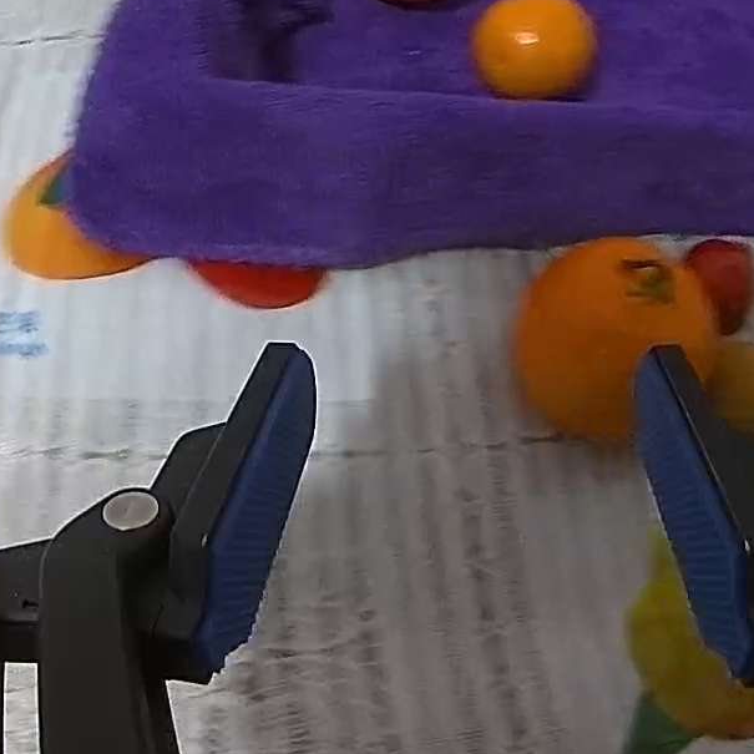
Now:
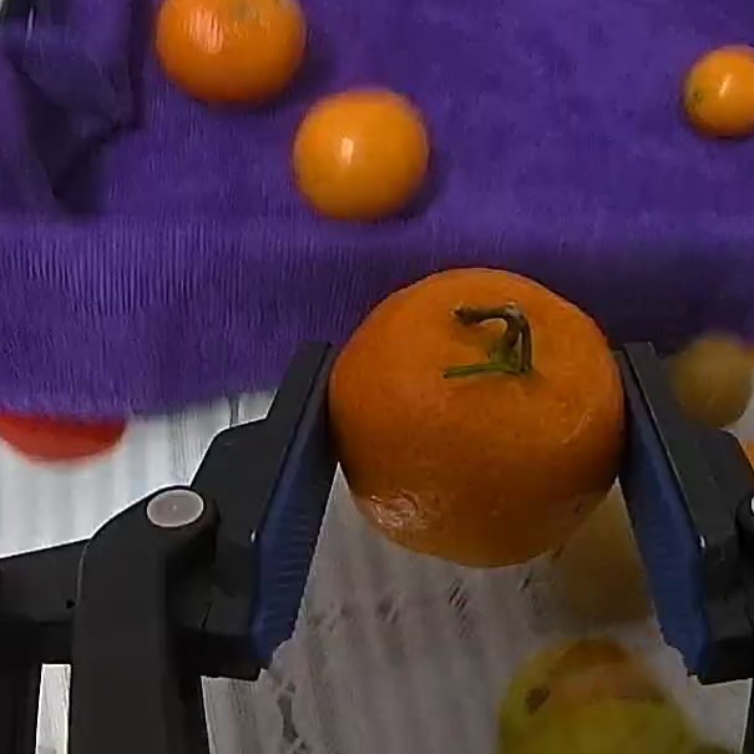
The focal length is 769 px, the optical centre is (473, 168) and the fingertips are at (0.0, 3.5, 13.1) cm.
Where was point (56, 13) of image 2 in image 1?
out of view
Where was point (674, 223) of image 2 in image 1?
out of view
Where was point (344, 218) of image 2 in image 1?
[521, 97]
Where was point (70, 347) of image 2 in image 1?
[280, 203]
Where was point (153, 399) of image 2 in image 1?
[354, 252]
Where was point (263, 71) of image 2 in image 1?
out of view
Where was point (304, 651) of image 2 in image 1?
[489, 471]
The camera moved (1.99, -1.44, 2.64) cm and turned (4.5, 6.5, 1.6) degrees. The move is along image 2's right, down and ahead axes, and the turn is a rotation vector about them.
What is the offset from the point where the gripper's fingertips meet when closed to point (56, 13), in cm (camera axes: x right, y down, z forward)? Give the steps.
Same point in image 1: out of view, so can't triangulate
Estimated depth ≈ 19.6 cm
Right of the camera ≈ -12.1 cm
Down from the camera ≈ -4.5 cm
Offset = (right, down, depth) − fingertips = (-12.1, -4.5, 19.6) − (0.0, 3.5, 13.1) = (-12.1, -8.0, 6.5) cm
Between the fingers? no
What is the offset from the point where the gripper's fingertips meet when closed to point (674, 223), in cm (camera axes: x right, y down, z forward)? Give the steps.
Same point in image 1: out of view, so can't triangulate
Estimated depth ≈ 18.3 cm
Right of the camera = (x − centre x) × depth ÷ focal length = (674 − 473) × 18.3 ÷ 769 = 4.8 cm
Down from the camera = (y − centre y) × depth ÷ focal length = (223 − 168) × 18.3 ÷ 769 = 1.3 cm
Offset = (right, down, depth) − fingertips = (4.8, 1.3, 18.3) − (0.0, 3.5, 13.1) = (4.8, -2.2, 5.2) cm
Between the fingers? no
